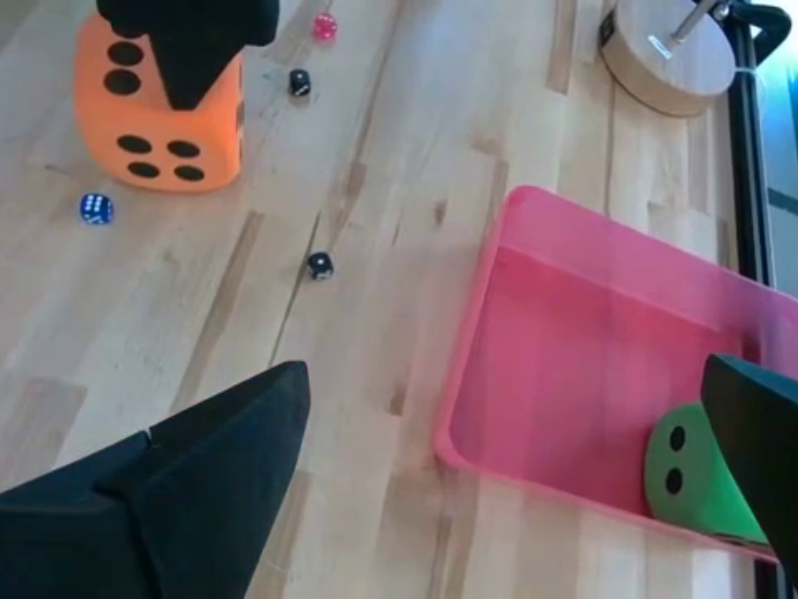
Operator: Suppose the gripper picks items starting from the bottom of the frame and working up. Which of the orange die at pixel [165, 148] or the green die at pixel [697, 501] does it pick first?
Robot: the green die
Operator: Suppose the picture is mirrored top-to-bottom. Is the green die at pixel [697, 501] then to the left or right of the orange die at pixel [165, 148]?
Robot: right
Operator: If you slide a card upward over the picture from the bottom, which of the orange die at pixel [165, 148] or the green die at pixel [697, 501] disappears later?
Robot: the orange die
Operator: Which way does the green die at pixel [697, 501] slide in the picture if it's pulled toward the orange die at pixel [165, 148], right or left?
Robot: left
